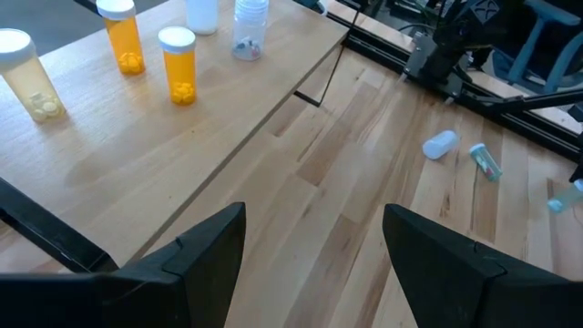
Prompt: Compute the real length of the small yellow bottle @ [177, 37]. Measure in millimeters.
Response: The length of the small yellow bottle @ [177, 37] is about 63 millimeters.

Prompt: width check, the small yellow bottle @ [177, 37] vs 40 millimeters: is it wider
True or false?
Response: False.

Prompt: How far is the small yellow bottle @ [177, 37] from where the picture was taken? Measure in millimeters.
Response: In camera coordinates, the small yellow bottle @ [177, 37] has a depth of 219 millimeters.

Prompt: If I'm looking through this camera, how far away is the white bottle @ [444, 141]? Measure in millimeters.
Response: Judging by eye, the white bottle @ [444, 141] is 494 millimeters from the camera.

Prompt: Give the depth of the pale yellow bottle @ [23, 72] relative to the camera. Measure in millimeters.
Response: The camera sees the pale yellow bottle @ [23, 72] at a depth of 190 millimeters.

